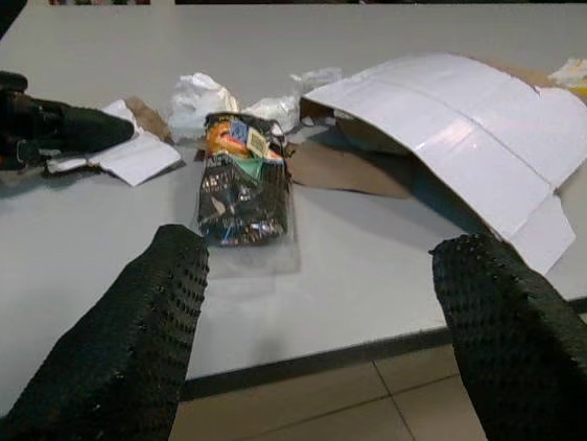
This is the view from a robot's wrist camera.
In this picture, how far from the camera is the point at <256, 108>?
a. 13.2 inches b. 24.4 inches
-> a.
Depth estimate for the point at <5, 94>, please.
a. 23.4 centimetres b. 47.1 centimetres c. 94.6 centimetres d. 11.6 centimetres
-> a.
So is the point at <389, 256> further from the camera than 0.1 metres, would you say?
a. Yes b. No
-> a.
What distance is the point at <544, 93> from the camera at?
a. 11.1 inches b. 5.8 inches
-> a.
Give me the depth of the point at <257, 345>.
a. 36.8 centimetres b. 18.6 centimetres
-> b.
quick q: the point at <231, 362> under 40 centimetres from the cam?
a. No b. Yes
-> b.
